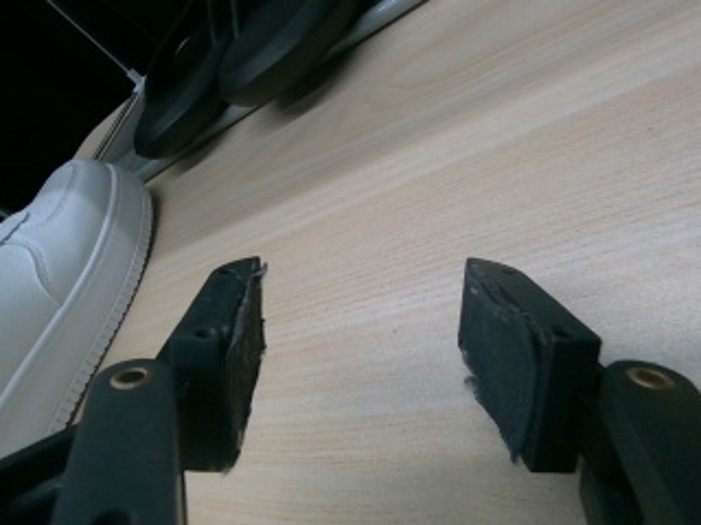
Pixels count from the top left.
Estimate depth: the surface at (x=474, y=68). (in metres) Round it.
0.18
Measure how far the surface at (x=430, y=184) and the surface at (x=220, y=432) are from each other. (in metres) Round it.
0.11
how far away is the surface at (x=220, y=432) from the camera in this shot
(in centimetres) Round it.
7
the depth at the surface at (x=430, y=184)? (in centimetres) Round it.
16
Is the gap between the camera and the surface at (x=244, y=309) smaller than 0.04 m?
No
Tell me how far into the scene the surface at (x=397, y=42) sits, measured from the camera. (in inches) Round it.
9
